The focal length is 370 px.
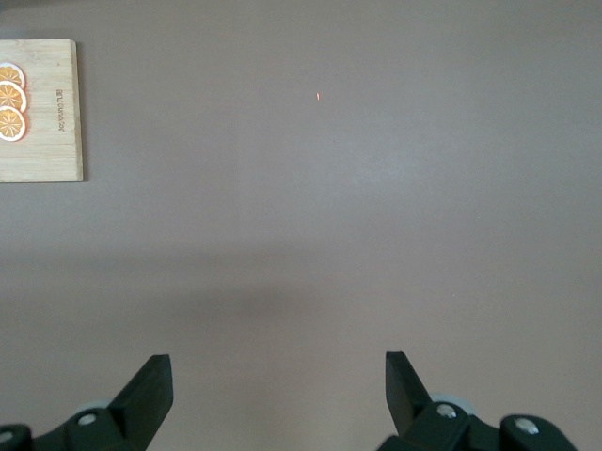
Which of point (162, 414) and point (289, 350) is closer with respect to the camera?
point (162, 414)

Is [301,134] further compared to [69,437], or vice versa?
[301,134]

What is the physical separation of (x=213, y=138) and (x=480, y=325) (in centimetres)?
56.6

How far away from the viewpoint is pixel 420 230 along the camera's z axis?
2.042ft

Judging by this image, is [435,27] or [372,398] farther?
[372,398]

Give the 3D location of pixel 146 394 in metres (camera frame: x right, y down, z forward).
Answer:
(-0.055, 0.058, 0.125)

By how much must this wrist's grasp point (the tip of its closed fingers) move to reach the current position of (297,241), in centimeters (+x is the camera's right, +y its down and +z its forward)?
(0.1, -3.4, 46.9)

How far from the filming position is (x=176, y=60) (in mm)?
614

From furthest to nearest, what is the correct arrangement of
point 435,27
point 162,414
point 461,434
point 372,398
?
point 372,398 → point 435,27 → point 162,414 → point 461,434

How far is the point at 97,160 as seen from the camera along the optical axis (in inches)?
24.95

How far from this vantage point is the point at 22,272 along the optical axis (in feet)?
2.154

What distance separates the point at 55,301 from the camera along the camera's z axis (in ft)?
2.162

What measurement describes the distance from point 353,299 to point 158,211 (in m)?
0.374

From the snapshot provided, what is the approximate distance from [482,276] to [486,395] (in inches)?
8.47

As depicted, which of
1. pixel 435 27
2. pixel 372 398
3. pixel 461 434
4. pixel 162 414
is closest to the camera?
pixel 461 434

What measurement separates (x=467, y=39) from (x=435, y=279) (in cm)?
40.3

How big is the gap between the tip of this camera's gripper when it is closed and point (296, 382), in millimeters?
538

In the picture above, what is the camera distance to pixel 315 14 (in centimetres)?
59.9

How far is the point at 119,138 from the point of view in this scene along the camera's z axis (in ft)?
2.064

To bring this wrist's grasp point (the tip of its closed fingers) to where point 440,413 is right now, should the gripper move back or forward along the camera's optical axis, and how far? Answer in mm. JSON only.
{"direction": "back", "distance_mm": 59}

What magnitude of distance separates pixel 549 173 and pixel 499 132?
0.357 ft

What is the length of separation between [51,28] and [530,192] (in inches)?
33.94

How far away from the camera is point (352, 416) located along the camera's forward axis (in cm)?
65.5

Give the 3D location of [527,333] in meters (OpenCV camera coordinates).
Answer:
(0.391, 0.186, 0.630)

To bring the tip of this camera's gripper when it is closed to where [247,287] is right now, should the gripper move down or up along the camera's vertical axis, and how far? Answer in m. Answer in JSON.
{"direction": "down", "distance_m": 0.048}

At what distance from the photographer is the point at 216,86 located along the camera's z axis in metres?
0.615

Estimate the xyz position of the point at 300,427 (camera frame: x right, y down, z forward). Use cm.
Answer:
(-0.5, 36.6, 66.1)
